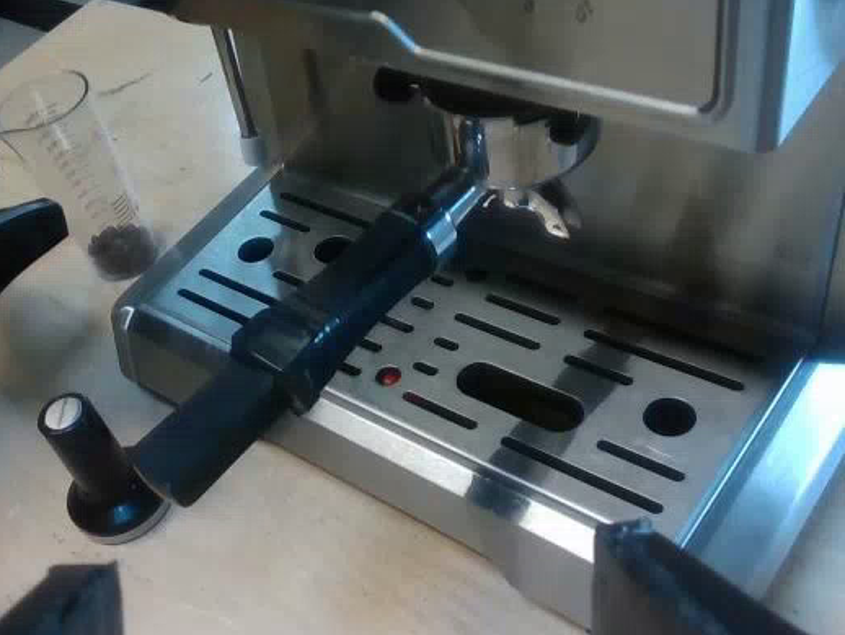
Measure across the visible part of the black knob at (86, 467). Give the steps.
Actual size ≈ 7.6 cm
Endpoints: (42, 411), (139, 536)
Size in pixels = √((139 − 42)² + (536 − 411)²) = 158 px
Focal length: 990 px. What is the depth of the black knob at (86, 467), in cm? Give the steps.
Distance = focal length × actual size ÷ size in pixels = 990 × 7.6 ÷ 158 = 47.6 cm
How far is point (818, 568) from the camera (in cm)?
39.7
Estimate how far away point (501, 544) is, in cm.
39.3
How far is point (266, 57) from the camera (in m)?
0.482
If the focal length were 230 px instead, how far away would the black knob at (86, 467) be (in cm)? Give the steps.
Distance = focal length × actual size ÷ size in pixels = 230 × 7.6 ÷ 158 = 11.1 cm
